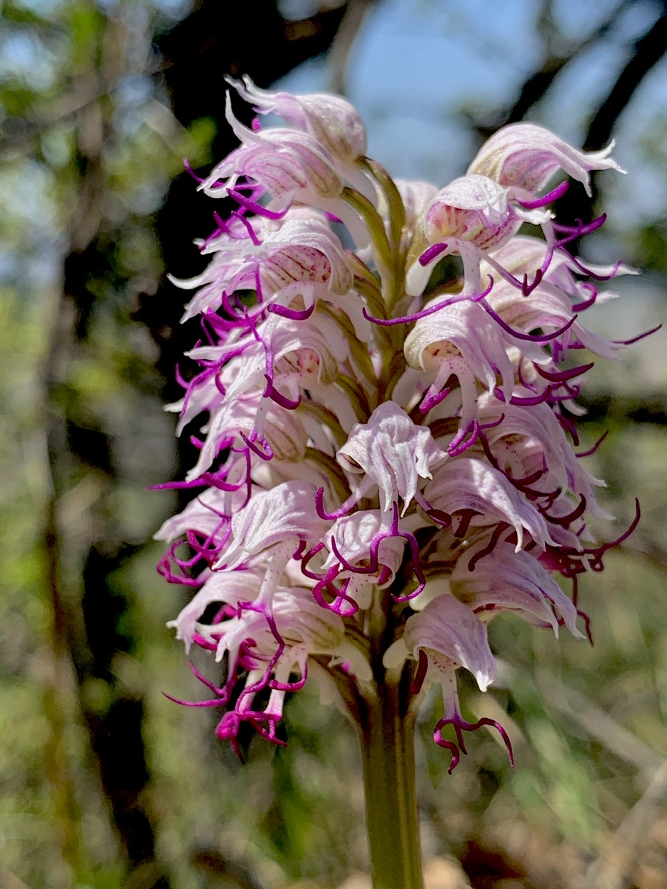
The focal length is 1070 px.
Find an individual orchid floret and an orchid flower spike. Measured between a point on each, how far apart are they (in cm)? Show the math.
Individual orchid floret: pixel (443, 658), depth ≈ 13.4 cm
Orchid flower spike: pixel (381, 419), depth ≈ 13.0 cm
Difference across the image ≈ 3.1 cm
Depth difference = 13.4 − 13.0 = 0.4 cm
Total distance = √(difference across the image² + depth difference²) = √(3.1² + 0.4²) = 3.1 cm
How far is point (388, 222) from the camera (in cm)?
14.9
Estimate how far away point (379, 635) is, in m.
0.141
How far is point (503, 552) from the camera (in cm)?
13.4
